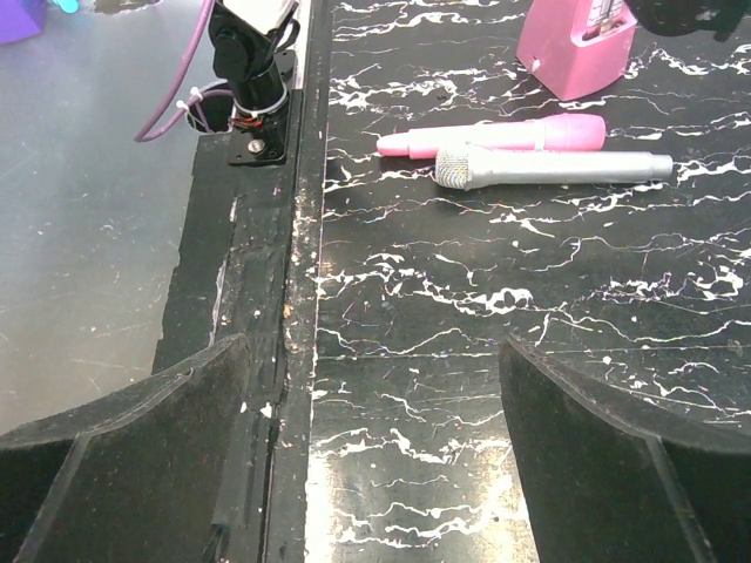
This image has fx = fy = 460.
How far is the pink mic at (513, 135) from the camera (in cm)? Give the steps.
Actual size ≈ 23.6 cm
Endpoints: (378, 141), (606, 131)
Size in the image = √((606 - 378)² + (141 - 131)²) = 228 px
Depth = focal length · actual size / size in the image = 460 · 23.6 / 228 = 47.6 cm
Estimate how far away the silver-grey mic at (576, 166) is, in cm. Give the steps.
Actual size ≈ 23.6 cm
Endpoints: (435, 166), (672, 166)
Size in the image = 672 - 435 = 237 px
Depth = focal length · actual size / size in the image = 460 · 23.6 / 237 = 45.8 cm
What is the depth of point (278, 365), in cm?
42.4
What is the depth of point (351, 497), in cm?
36.3
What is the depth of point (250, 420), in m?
0.402
